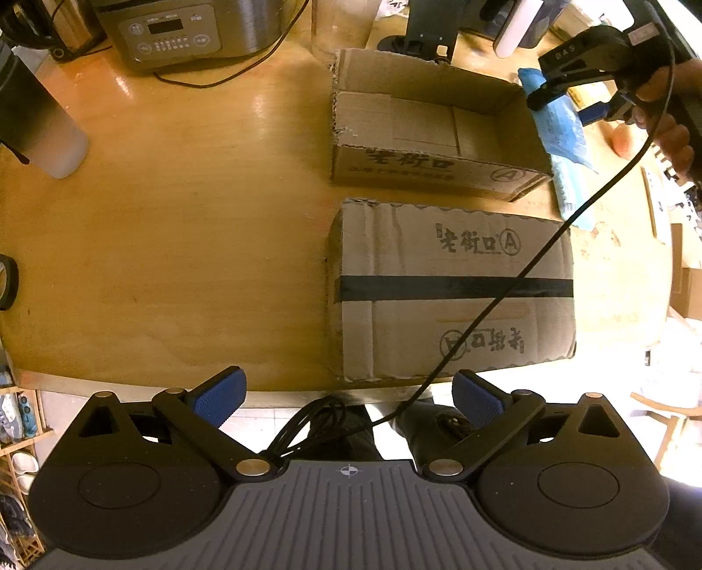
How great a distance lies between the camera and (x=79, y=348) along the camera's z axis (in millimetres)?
249

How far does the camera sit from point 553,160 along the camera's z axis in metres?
0.322

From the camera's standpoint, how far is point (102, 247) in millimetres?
259

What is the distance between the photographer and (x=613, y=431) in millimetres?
64

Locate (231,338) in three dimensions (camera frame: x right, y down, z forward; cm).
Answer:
(-10.2, 3.0, 27.2)

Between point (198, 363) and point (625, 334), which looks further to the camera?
point (625, 334)

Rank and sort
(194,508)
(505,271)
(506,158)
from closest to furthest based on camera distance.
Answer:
(194,508), (505,271), (506,158)

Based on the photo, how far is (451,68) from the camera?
0.817 ft

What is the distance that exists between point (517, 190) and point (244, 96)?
30.7 cm

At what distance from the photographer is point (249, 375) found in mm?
271

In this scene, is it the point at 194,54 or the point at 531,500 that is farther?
the point at 194,54

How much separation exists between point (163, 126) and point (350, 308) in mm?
292

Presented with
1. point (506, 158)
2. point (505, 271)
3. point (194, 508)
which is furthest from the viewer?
point (506, 158)

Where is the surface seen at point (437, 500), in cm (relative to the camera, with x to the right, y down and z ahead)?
(1.7, 3.7, 5.1)

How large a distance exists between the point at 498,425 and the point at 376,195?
0.260 meters

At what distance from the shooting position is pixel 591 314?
329 millimetres

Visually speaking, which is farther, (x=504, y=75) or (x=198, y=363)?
(x=504, y=75)

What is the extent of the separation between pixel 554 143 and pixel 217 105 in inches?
13.69

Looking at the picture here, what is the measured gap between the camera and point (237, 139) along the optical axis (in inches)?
11.23

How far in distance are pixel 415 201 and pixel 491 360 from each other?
0.167 metres

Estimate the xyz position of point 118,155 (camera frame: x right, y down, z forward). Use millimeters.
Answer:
(-256, -165, 267)

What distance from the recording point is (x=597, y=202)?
0.343 metres

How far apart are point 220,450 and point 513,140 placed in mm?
380
